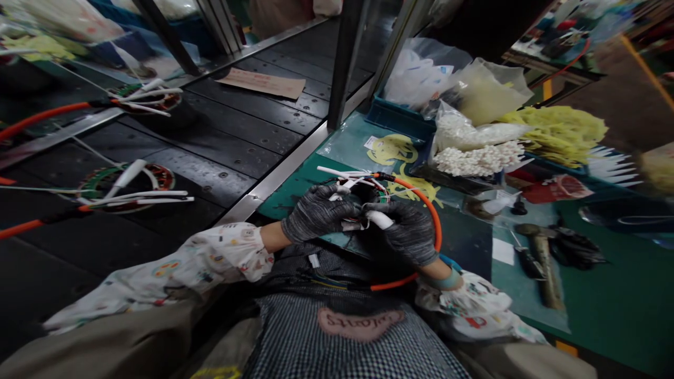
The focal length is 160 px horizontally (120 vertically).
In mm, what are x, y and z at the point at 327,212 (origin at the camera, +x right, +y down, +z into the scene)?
(-10, 44, 243)

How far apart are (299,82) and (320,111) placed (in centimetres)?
15.9

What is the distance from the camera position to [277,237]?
0.27 meters

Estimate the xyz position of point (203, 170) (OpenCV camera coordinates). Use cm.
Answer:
(-29.3, -6.0, 37.0)

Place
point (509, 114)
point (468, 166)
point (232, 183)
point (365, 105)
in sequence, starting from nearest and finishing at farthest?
point (468, 166) < point (232, 183) < point (509, 114) < point (365, 105)

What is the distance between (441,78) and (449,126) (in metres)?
0.19

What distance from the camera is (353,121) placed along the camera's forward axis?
48.6cm

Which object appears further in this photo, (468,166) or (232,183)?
(232,183)

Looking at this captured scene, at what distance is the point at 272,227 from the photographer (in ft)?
0.91

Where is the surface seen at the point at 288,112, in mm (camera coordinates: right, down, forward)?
(-131, -295, 473)

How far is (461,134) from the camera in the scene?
0.30 metres

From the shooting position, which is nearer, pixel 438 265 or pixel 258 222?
pixel 438 265

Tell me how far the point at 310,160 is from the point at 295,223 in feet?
0.72

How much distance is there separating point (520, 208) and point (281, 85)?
81.2 centimetres

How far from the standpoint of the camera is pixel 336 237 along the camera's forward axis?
331mm

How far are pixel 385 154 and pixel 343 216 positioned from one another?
0.30m

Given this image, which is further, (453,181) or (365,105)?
(365,105)

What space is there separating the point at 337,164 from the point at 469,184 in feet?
1.08

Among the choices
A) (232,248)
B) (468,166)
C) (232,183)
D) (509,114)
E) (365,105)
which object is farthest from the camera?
(365,105)

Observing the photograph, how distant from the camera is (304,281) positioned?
0.38 m

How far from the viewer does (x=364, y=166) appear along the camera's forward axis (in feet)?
1.38

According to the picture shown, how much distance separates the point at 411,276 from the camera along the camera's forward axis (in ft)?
1.03

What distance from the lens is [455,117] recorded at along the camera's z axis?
30.6cm
